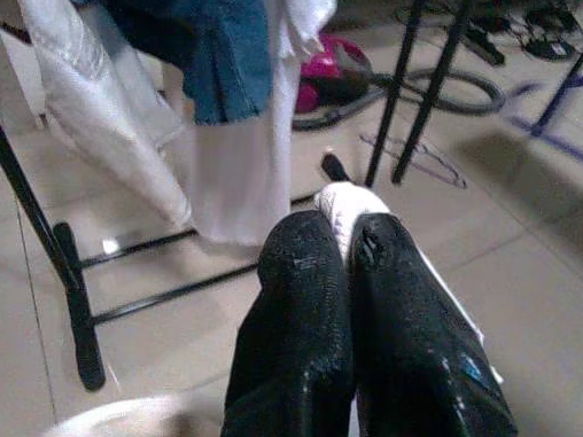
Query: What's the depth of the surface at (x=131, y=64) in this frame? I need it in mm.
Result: 573 mm.
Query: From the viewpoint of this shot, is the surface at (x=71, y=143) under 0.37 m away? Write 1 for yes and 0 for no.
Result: 0
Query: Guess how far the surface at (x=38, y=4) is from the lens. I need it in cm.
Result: 38.4 cm.
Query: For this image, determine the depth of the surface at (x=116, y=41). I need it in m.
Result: 0.551 m.
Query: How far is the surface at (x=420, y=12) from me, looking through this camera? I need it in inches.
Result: 30.5 in.
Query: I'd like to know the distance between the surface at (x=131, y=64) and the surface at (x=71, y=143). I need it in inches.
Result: 5.2 in.
